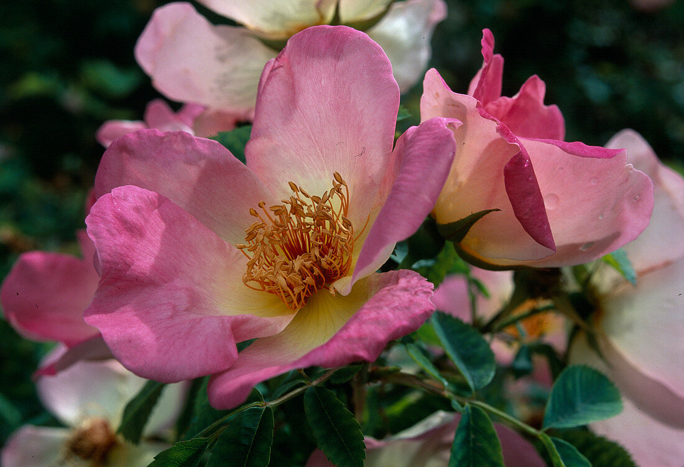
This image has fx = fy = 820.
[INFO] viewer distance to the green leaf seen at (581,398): 0.19m
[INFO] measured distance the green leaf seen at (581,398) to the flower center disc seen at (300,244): 0.08m
